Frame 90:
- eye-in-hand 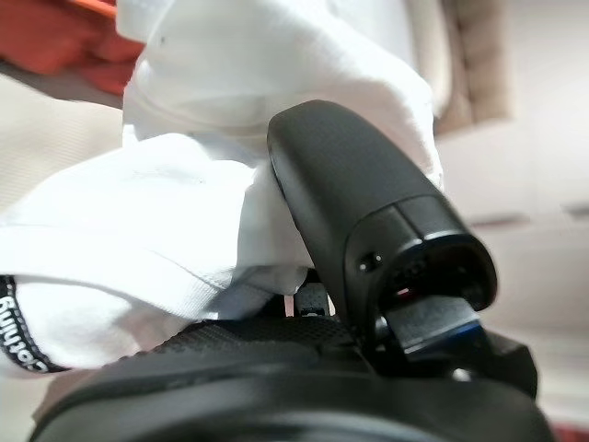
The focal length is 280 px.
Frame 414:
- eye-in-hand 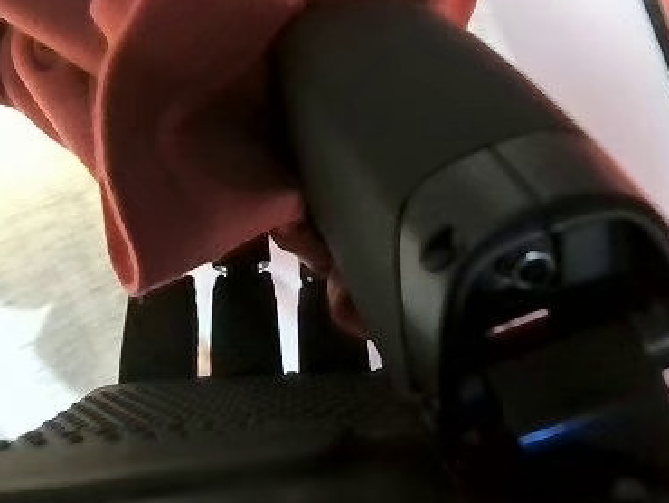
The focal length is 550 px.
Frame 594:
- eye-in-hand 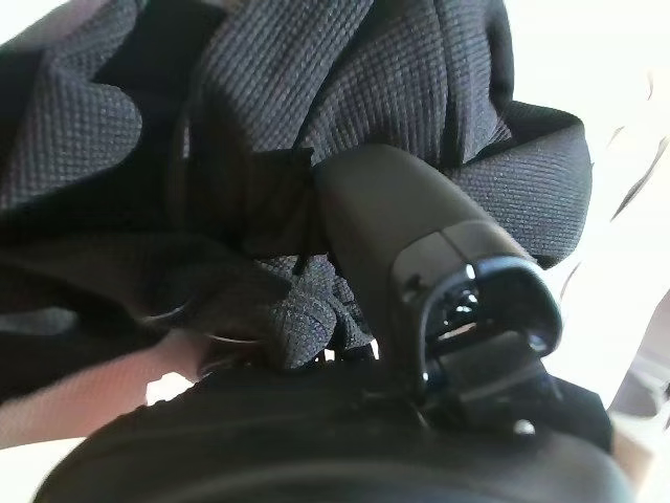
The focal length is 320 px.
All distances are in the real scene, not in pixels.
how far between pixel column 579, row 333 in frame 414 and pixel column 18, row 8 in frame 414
10.1 cm
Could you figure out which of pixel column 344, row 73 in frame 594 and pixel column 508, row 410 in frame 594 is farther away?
Pixel column 344, row 73 in frame 594
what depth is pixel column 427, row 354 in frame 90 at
4.7 cm
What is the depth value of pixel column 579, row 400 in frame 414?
5.7 cm
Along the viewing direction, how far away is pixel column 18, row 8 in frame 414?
9.1 cm
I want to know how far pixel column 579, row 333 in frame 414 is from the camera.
6.1 cm
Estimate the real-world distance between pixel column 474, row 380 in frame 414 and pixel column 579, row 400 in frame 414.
1.0 cm
